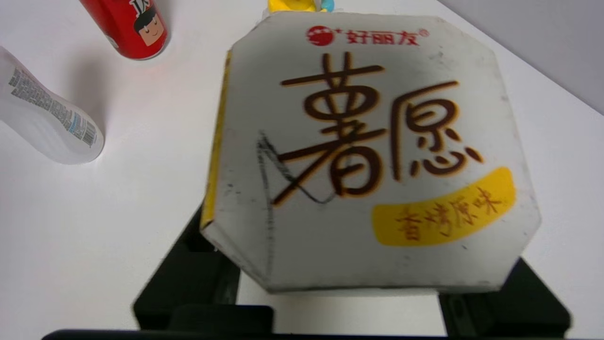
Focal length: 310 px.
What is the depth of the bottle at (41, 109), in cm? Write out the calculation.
True size ~ 4.0 cm
Edge pixels: (21, 135), (54, 93)
Size in pixels = sqrt((54 - 21)**2 + (135 - 93)**2) = 53 px
Distance from the camera = focal length * true size / size in pixels = 310 * 4.0 / 53 = 23.4 cm
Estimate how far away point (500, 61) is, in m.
0.349
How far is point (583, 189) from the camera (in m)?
0.297
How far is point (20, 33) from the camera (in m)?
0.330
